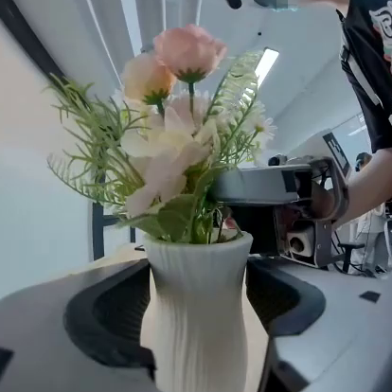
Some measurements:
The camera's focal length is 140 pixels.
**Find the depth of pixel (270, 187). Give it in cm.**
10.3

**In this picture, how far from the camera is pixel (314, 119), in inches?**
88.5

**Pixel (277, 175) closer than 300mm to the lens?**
yes

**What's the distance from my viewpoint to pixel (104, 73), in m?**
0.612

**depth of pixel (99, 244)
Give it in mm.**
1089

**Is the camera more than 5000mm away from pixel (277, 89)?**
no

